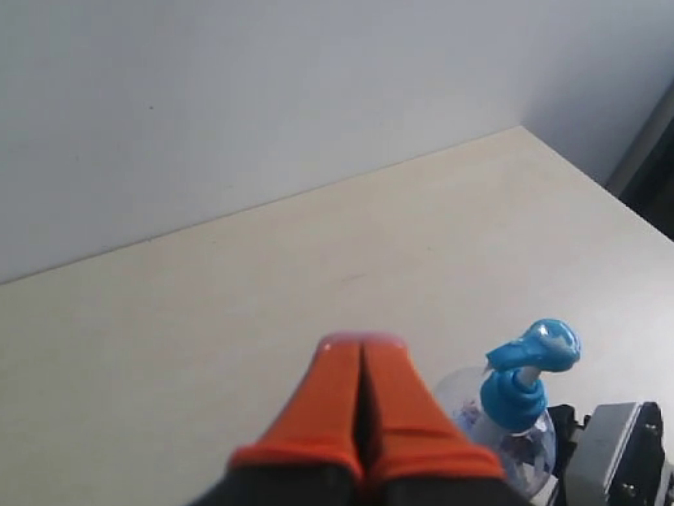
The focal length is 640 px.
What distance separates the spot at <423, 211> from the spot at <184, 213>?
1: 297 mm
2: 520 mm
1
What distance separates the spot at <284, 284> from the spot at <476, 220>?
1: 152 mm
2: 284 mm
2
What distance separates the spot at <1, 390> from the spot at <591, 245>?
1: 677 mm
2: 1202 mm
1
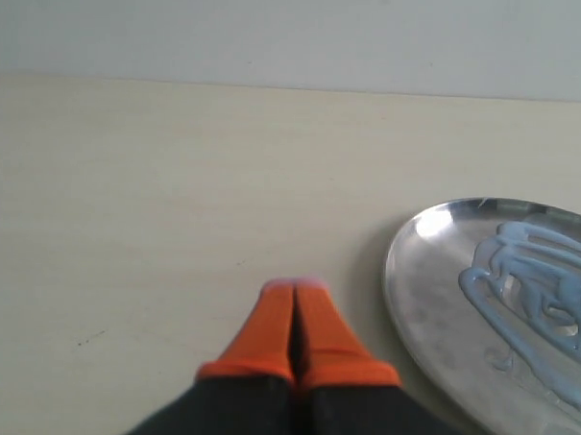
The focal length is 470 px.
What distance separates the spot at <49, 404> from the spot at <238, 234>?
1: 104 mm
2: 180 mm
3: 311 mm
4: 537 mm
2
What distance separates the spot at <331, 228> from the spot at <137, 57>?
1: 247 mm
2: 905 mm
3: 587 mm
4: 380 mm
4
What distance separates the spot at <486, 324> from the spot at <188, 253>?
1: 1003 mm
2: 2103 mm
3: 478 mm
4: 228 mm
4
